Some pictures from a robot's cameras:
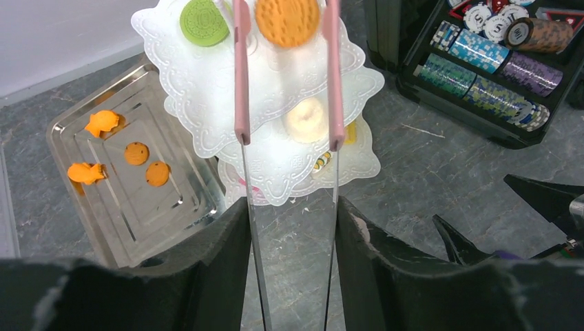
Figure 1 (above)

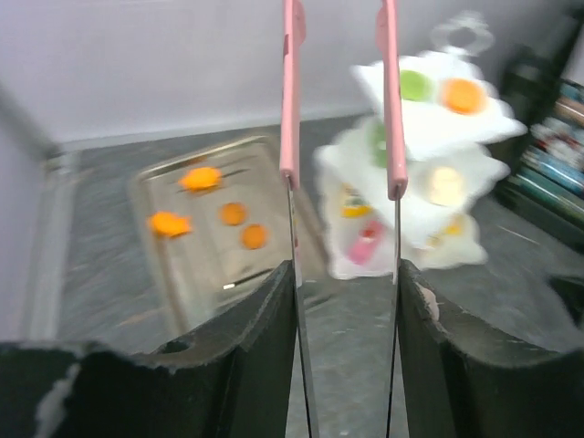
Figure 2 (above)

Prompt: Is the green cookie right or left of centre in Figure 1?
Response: left

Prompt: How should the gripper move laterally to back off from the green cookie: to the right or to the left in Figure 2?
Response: left

